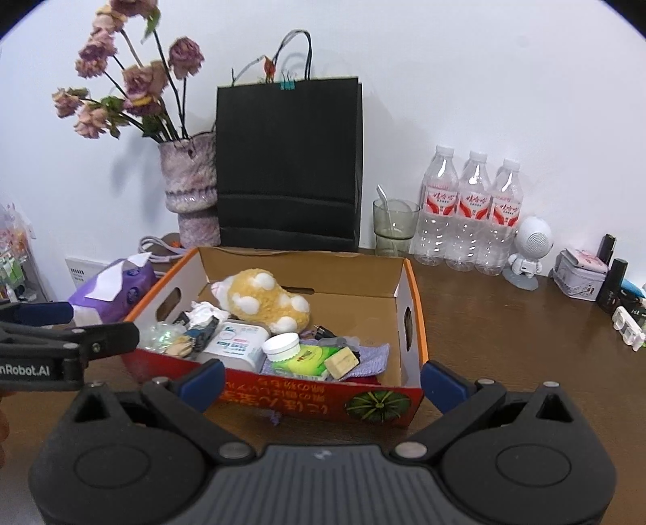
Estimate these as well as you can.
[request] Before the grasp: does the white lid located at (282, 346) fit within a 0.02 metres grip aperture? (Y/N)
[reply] N
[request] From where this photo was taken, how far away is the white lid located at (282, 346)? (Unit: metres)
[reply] 0.308 metres
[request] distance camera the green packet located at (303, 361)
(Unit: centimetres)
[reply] 29.8 centimetres
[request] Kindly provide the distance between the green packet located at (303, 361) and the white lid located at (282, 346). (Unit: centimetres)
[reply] 2.8 centimetres
